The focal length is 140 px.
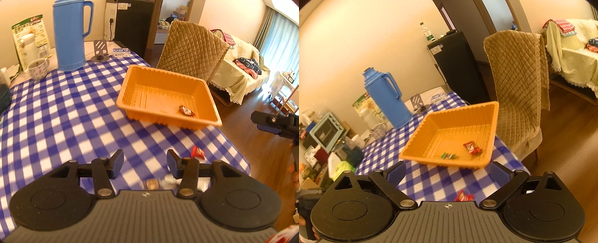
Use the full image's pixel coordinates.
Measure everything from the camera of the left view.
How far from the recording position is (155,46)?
2.930 meters

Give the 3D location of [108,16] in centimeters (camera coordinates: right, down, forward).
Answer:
(-30.3, -82.7, 88.8)

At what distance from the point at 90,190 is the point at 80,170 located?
0.193 metres

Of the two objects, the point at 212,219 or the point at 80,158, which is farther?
the point at 80,158

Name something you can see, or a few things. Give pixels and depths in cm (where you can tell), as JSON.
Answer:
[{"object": "grey phone stand", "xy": [100, 51], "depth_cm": 53.5}, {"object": "blurred clear-wrapped brown snack", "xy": [152, 183]}, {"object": "patterned mug", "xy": [38, 68], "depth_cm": 38.3}, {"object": "tall blue thermos jug", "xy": [70, 35], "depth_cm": 39.7}, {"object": "small blue box", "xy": [121, 52], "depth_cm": 59.9}]

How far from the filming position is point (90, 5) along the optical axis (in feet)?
1.171

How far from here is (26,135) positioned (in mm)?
275

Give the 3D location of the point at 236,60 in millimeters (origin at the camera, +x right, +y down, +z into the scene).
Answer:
(1738, -1094, 2087)

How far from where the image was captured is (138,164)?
29.2cm

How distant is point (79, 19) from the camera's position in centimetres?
37.9

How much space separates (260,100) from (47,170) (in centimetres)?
355.7

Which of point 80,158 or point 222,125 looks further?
point 222,125

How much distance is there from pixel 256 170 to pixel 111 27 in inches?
83.02

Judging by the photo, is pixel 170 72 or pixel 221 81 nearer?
pixel 170 72

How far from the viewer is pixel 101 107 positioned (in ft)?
1.265

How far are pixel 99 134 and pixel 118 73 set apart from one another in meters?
0.282

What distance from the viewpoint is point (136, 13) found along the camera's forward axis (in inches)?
31.87

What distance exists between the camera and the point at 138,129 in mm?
356
